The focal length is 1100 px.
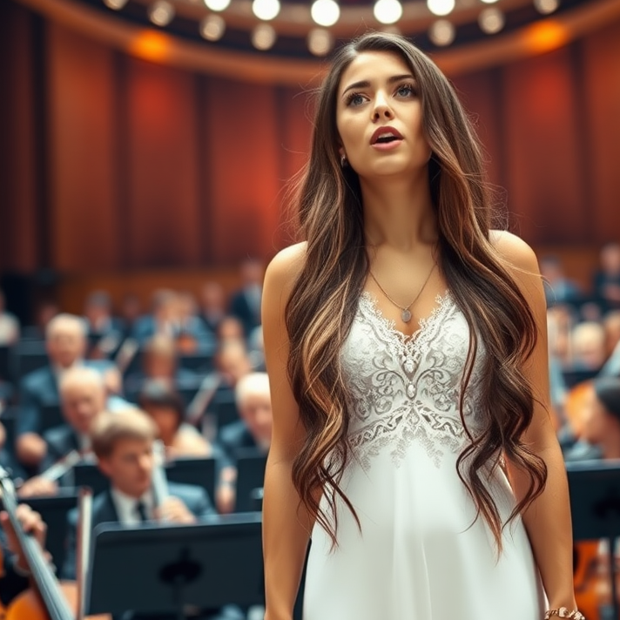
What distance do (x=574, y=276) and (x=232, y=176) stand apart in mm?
4326

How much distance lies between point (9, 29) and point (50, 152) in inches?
50.9

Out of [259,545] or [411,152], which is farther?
[259,545]

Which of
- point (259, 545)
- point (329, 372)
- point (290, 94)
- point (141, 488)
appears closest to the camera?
point (329, 372)

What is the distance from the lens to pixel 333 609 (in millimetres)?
1550

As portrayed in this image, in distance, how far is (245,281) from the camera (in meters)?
11.9

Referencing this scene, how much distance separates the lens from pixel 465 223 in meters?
1.66

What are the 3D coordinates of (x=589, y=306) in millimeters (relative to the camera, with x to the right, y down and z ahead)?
(2192, -25, 8572)

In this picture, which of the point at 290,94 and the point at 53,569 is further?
the point at 290,94

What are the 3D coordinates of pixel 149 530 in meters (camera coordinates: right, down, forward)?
(-0.43, 0.59, 2.93)

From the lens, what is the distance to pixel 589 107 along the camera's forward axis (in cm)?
1262

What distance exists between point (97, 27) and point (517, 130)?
5.13m

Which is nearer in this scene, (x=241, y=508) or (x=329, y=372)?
(x=329, y=372)

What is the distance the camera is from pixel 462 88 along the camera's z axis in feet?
44.7

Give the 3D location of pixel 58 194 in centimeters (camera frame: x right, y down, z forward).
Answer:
(-266, -122, 1186)

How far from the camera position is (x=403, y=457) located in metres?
1.58

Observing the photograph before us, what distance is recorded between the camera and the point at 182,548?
117 inches

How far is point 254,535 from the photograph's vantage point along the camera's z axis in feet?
9.81

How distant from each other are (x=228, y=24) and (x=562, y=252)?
4551 millimetres

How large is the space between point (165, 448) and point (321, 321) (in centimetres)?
325

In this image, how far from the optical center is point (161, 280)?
1292 cm

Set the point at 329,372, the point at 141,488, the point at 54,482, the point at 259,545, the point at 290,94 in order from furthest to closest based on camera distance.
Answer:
1. the point at 290,94
2. the point at 54,482
3. the point at 141,488
4. the point at 259,545
5. the point at 329,372

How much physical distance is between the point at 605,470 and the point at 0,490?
171cm
